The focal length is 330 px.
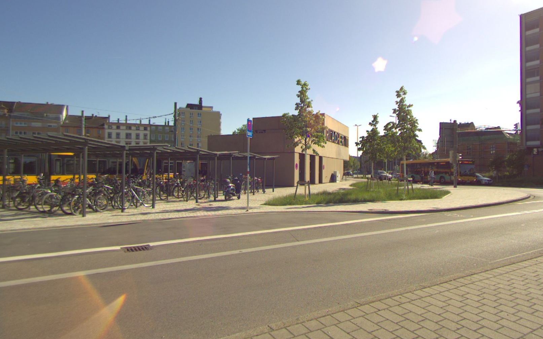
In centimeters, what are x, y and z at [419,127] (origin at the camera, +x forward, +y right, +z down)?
(1872, 848, -231)

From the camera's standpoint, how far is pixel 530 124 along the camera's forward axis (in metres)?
76.4

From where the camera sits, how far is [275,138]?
29.0 m

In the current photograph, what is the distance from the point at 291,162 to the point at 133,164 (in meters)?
14.7

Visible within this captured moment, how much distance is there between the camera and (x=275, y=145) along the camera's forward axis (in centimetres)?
2911

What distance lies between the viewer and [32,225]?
8.49 metres

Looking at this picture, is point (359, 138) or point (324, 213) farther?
point (359, 138)

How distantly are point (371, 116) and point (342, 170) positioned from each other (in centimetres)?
2101

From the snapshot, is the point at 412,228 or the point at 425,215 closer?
the point at 412,228

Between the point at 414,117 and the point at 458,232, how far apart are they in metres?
12.4

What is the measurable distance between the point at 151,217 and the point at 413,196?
1300 centimetres

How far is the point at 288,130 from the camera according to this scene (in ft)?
54.7

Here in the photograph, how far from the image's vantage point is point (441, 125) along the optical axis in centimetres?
3143

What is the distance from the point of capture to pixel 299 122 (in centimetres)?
1626

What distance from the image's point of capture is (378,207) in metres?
11.7

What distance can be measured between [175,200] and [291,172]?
14.4m

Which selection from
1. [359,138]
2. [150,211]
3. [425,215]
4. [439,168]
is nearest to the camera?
[425,215]

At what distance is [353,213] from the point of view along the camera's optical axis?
35.9 ft

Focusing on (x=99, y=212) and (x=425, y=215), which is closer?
(x=425, y=215)

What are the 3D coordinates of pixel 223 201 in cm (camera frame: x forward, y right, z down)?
(1586, -226, 145)

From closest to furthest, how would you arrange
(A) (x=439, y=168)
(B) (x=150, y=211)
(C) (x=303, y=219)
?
(C) (x=303, y=219), (B) (x=150, y=211), (A) (x=439, y=168)

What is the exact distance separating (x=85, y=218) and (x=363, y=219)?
26.4ft

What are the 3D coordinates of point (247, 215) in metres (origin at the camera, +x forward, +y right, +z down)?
(10.41, -0.76, 1.38)
